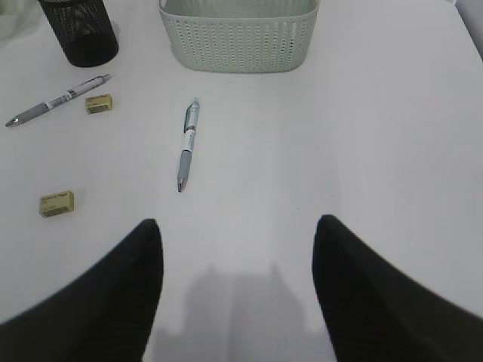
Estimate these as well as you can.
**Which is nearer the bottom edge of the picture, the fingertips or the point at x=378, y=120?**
The fingertips.

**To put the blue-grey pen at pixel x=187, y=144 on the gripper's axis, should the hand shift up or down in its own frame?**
Down.

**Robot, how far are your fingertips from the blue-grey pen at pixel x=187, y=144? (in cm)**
Roughly 31.9 centimetres.

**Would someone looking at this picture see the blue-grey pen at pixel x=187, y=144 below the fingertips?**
No.

